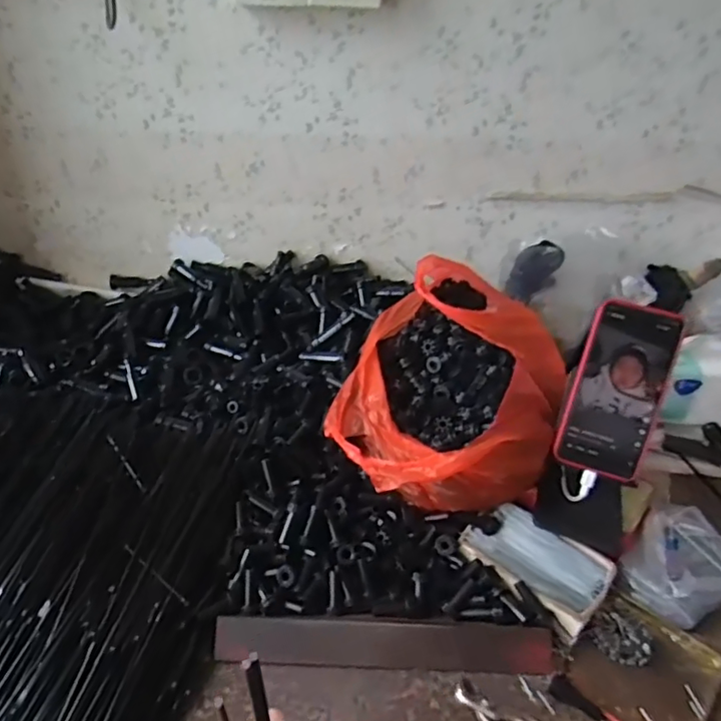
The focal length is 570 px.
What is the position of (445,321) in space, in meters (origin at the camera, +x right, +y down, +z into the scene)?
(0.094, -0.044, 0.673)

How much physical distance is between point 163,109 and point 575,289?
601 mm

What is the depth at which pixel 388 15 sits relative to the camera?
71.4 cm

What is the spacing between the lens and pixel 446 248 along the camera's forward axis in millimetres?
883

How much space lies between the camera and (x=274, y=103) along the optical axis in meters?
0.759

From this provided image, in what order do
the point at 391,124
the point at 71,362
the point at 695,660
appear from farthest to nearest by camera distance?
the point at 391,124 → the point at 71,362 → the point at 695,660

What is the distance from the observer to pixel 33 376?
0.682 metres

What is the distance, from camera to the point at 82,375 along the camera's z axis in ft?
2.281

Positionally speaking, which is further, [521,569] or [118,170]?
[118,170]

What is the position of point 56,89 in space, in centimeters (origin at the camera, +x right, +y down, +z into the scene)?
(-41.1, -36.6, 73.7)

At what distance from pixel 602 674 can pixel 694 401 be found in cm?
37.4

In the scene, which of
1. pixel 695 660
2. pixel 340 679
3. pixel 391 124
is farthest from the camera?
pixel 391 124

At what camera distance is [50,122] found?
0.755m

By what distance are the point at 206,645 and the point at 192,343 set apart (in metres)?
0.409

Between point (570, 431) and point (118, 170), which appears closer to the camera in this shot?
point (570, 431)

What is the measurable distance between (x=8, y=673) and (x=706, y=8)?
98.9cm

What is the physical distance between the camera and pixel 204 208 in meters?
0.832

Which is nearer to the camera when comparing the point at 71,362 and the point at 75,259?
the point at 71,362

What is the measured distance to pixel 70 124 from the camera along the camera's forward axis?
759 millimetres

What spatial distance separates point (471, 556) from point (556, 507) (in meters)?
0.107

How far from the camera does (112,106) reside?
0.748m

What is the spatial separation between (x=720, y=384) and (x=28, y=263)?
97.2cm

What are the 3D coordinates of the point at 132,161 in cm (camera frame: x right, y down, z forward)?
(-32.4, -28.2, 78.5)
